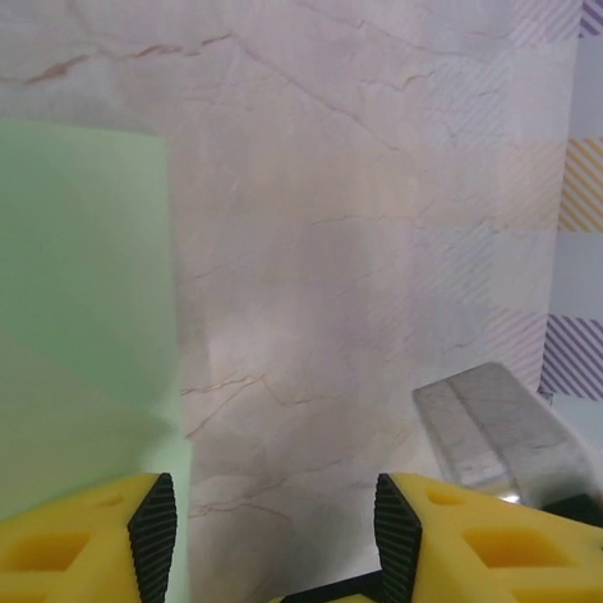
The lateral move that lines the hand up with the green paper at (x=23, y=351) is 0.04 m left.
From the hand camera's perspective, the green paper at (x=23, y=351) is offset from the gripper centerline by 0.03 m up.
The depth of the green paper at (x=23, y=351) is 0.09 m.
